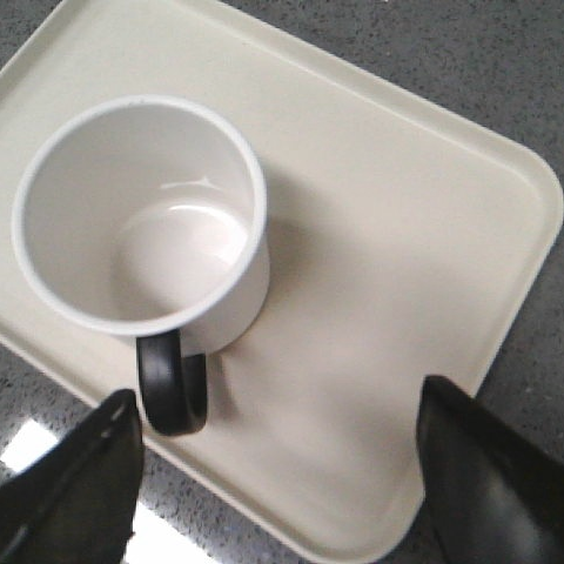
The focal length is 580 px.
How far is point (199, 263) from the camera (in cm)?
29.6
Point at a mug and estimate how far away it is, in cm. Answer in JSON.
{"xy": [136, 226], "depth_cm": 30.3}
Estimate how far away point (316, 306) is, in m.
0.285
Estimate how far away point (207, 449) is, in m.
0.266
